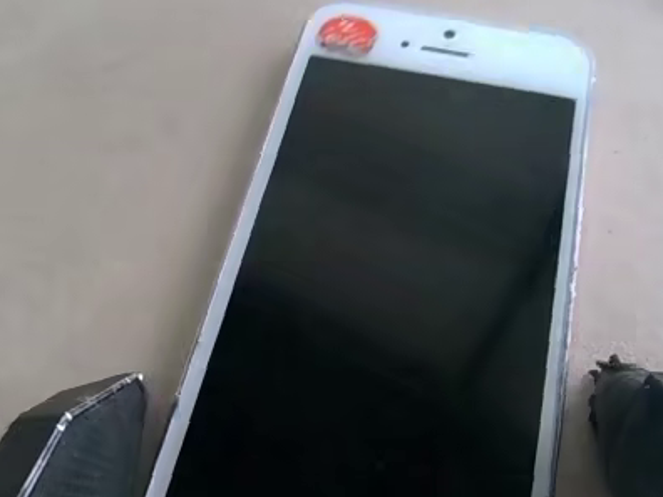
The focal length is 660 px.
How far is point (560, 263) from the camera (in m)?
0.10
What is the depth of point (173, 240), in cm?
11.5
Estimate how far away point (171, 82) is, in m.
0.13
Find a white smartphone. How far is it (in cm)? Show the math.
Location: (390, 343)
Endpoints: (209, 300), (564, 394)
Apparent size = sqrt((564 - 209)**2 + (394 - 300)**2) = 367 px
Real size ~ 5.4 cm
Depth = focal length * real size / apparent size = 660 * 5.4 / 367 = 9.7 cm
